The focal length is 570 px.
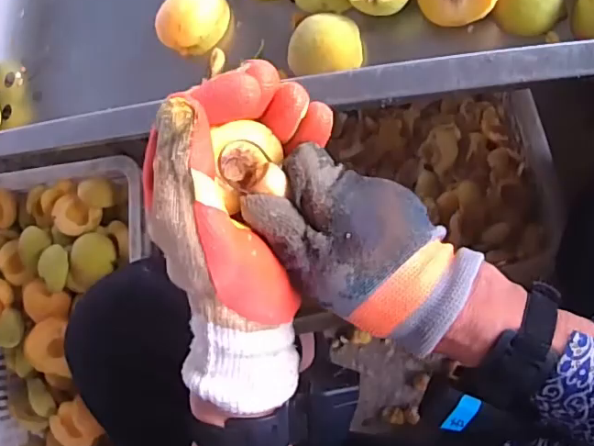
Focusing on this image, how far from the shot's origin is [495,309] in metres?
0.300

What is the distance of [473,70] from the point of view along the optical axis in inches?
14.62

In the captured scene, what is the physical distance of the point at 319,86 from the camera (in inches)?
16.02

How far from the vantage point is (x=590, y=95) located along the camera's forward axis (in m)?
0.708

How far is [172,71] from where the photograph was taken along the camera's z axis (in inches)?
20.76

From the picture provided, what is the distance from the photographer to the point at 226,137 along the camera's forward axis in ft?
1.033

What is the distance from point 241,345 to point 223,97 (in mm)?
137

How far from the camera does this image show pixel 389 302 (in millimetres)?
298

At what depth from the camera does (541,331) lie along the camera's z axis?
287 millimetres

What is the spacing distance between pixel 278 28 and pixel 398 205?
9.65 inches

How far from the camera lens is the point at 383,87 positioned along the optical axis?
1.292ft

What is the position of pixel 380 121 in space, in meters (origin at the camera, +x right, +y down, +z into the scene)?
(0.107, -0.129, 0.708)

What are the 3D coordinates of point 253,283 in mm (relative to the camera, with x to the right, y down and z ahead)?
(-24, 33, 302)

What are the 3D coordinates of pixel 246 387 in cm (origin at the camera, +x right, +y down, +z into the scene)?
(-2.9, 9.4, 31.2)
